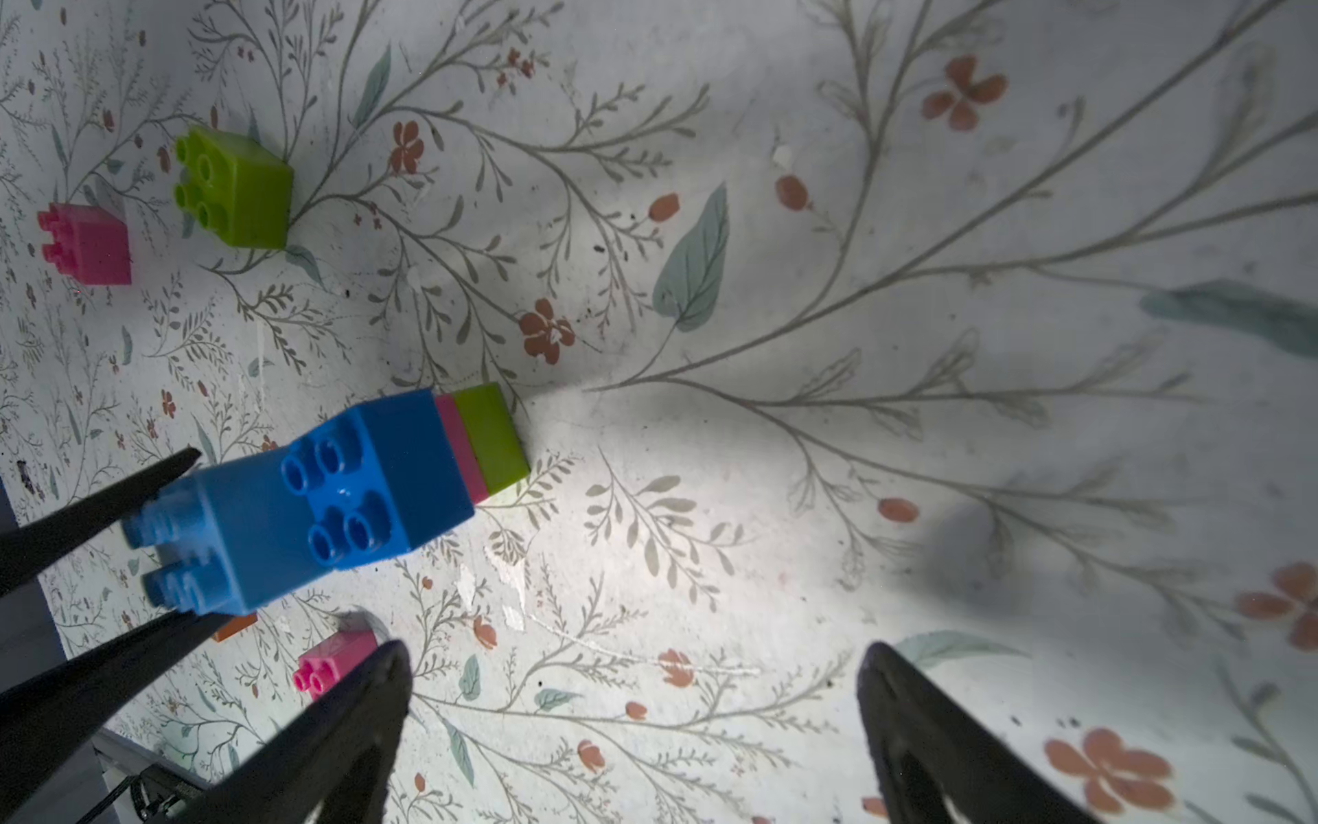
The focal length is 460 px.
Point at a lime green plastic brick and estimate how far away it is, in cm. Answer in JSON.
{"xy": [235, 187], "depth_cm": 16.7}
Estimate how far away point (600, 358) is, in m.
0.135
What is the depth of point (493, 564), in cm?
17.2
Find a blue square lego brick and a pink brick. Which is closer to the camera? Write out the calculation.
Blue square lego brick: pixel (373, 467), depth ≈ 9.8 cm
Pink brick: pixel (327, 662), depth ≈ 20.6 cm
Depths: 9.8 < 20.6
Closer to the camera: blue square lego brick
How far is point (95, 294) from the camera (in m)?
0.286
